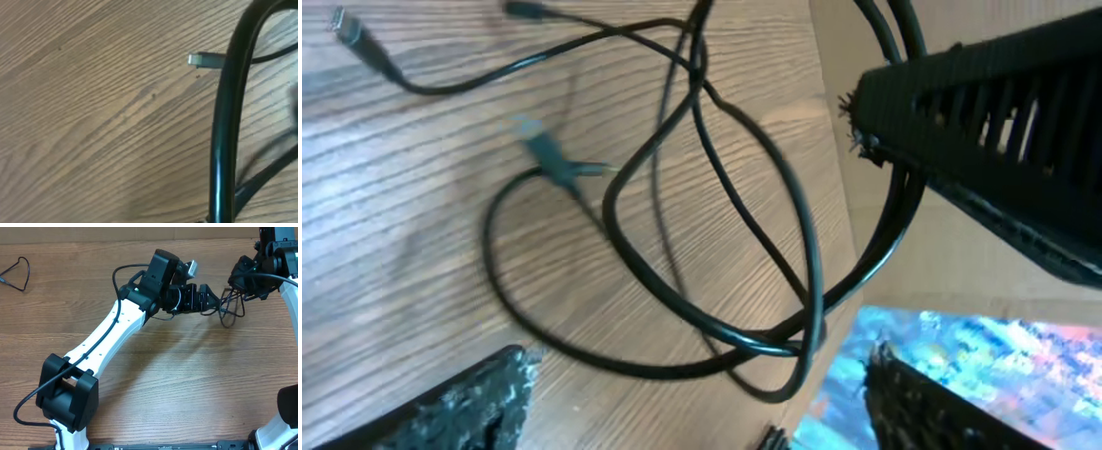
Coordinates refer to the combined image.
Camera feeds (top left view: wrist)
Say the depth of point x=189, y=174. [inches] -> 14.6 in
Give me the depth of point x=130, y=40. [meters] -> 0.385 m
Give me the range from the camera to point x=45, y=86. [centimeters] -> 46.0 cm
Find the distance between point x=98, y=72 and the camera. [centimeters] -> 41.3 cm
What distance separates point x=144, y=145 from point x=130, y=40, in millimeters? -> 108 mm
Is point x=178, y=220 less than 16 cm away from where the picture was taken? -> no
